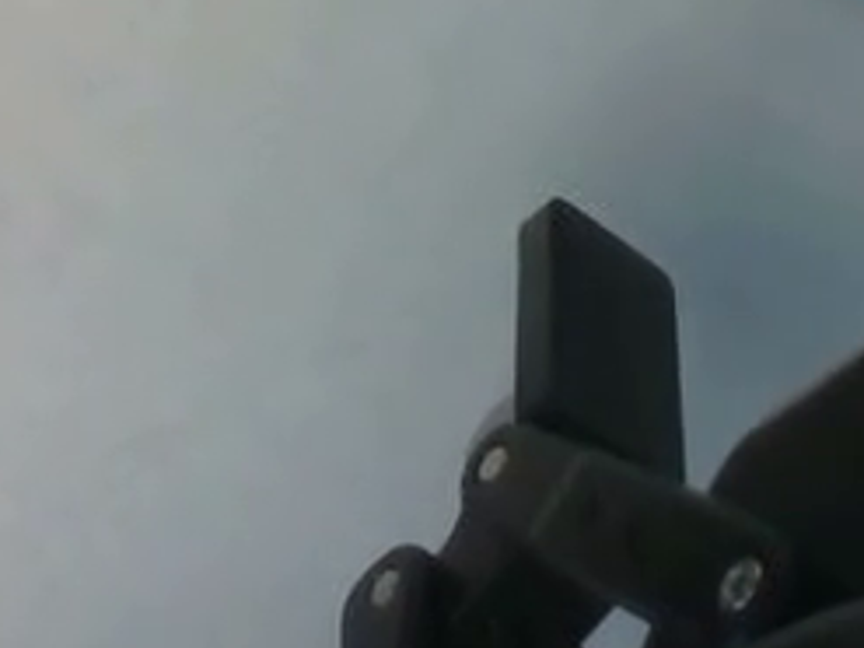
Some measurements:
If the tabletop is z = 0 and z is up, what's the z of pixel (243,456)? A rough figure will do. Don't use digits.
Zero inches.

